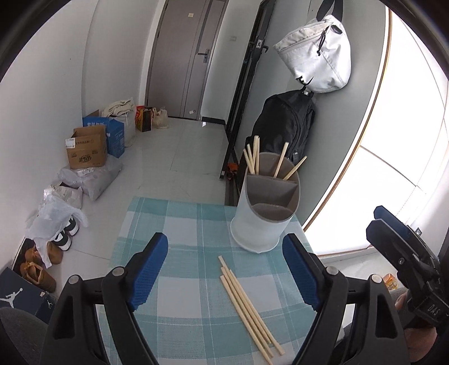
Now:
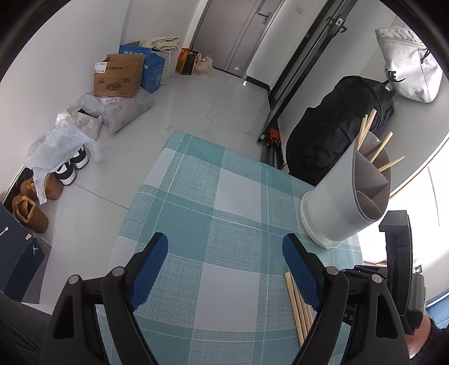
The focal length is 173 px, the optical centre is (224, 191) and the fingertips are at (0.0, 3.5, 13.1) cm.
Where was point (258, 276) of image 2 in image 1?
[198, 281]
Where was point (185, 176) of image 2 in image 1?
[142, 226]
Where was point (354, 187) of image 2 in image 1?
[249, 203]
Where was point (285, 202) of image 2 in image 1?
[218, 227]
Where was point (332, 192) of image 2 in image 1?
[240, 211]
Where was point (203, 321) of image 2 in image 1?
[163, 311]
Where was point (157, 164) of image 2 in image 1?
[124, 223]
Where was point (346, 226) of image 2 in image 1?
[261, 232]
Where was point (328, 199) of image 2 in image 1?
[240, 217]
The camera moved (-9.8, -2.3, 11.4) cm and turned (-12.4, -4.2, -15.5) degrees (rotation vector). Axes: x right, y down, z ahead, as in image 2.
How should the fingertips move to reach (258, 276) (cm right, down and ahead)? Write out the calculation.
In image 1: (198, 281)
Lens distortion: too large to triangulate
Depth by eye ~ 18.9 cm
Right of the camera ~ 4.2 cm
Down from the camera ~ 10.3 cm
From the fingertips = (right, down, depth) - fingertips = (4.2, 10.3, 18.9) - (0.0, 3.5, 13.1) = (4.2, 6.8, 5.8) cm
Between the fingers? no
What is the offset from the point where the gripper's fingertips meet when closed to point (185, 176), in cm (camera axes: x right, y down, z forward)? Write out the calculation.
In image 1: (142, 226)
Lens distortion: too large to triangulate
Depth by eye ~ 23.2 cm
Right of the camera = (x - centre x) * depth / focal length = (185 - 224) * 23.2 / 173 = -5.2 cm
Down from the camera = (y - centre y) * depth / focal length = (176 - 191) * 23.2 / 173 = -2.0 cm
From the fingertips = (right, down, depth) - fingertips = (-5.2, -2.0, 23.2) - (0.0, 3.5, 13.1) = (-5.2, -5.5, 10.1) cm
Between the fingers? no
